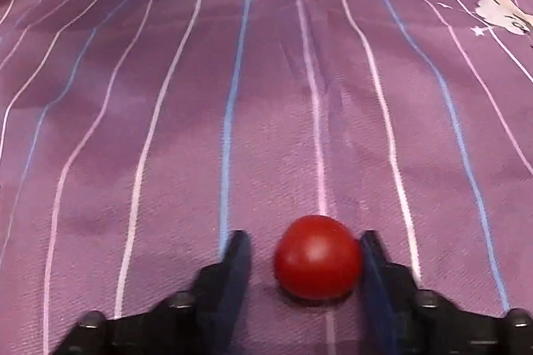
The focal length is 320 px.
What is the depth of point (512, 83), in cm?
19.4
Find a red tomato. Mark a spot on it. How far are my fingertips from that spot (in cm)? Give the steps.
Where the fingertips would meet: pixel (304, 238), depth: about 13.1 cm
Red tomato: pixel (316, 262), depth: about 10.3 cm
Forward = object depth - fingertip depth = 10.3 - 13.1 = -2.8 cm
Right of the fingertips: about 0.4 cm
Down from the fingertips: about 0.1 cm
Total distance = sqrt(forward^2 + right^2 + down^2) = sqrt((-2.8)^2 + 0.4^2 + 0.1^2) = 2.8 cm
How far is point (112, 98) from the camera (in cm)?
16.7
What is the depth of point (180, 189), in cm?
13.7
